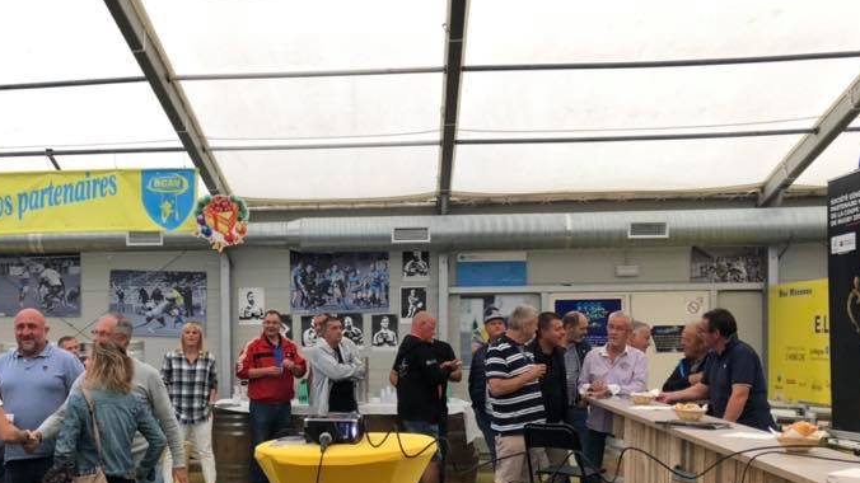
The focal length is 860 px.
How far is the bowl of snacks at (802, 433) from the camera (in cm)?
297.9
